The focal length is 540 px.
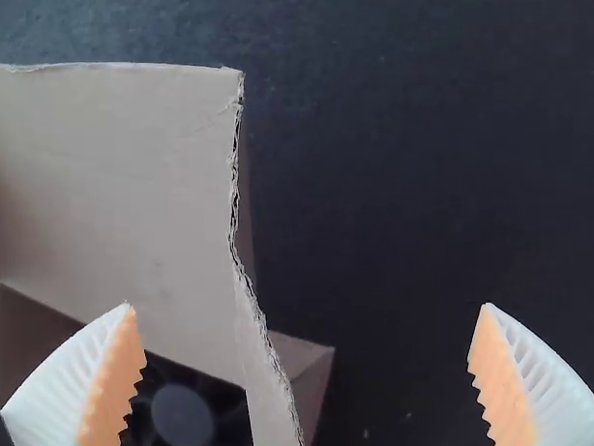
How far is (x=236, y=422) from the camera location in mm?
273

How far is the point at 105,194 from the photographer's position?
0.588 feet

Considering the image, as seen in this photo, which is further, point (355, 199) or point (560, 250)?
point (355, 199)

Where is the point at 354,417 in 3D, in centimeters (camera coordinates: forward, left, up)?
(27.8, -3.2, -10.8)

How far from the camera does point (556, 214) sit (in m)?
0.249

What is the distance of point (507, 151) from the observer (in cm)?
25.9

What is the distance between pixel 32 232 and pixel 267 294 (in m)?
0.138

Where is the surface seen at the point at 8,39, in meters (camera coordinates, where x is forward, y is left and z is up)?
(0.378, 0.258, 0.167)

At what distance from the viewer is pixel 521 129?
256mm

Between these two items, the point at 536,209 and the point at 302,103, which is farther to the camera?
the point at 302,103

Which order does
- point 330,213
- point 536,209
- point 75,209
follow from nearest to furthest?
point 75,209
point 536,209
point 330,213

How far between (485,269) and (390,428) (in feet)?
0.331

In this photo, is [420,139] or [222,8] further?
[222,8]

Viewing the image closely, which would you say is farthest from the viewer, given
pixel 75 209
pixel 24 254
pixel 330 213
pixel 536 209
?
pixel 330 213

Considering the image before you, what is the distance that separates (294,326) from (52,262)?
0.452ft

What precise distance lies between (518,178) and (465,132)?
1.47 inches

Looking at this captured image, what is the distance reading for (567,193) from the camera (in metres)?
0.248

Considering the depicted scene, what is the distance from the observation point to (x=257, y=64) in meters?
0.303

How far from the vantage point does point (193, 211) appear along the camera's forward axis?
0.167m

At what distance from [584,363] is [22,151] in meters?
0.292

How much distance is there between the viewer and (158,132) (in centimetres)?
15.5

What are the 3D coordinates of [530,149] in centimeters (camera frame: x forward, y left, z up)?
(25.5, -12.3, 4.0)

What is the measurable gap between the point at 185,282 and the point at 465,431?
17.7 centimetres
